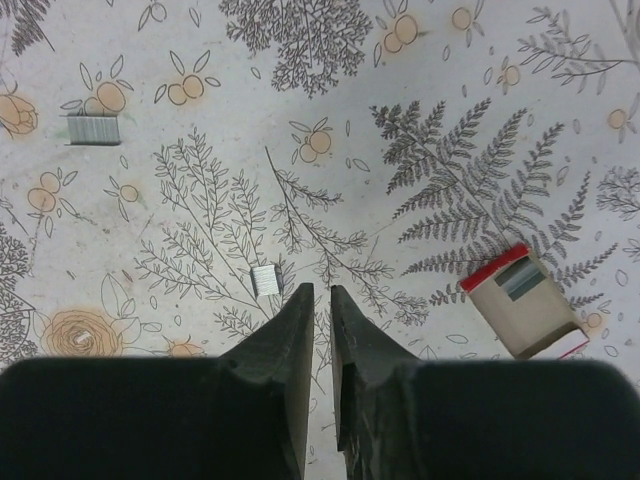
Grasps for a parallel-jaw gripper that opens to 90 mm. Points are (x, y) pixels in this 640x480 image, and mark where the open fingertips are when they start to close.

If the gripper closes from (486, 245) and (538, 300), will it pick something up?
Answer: Yes

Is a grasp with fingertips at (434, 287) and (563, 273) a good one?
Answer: No

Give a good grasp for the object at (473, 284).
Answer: [[482, 244], [523, 310]]

